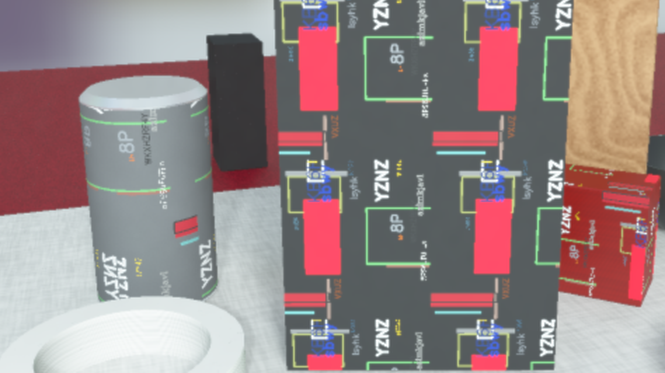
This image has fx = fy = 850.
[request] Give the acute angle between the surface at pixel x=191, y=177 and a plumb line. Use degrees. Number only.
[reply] 0
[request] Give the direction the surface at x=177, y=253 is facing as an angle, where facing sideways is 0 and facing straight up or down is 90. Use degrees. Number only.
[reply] 0
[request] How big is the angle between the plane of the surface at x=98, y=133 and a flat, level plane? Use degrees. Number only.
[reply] 90
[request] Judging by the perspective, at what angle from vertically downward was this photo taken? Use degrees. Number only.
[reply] 71
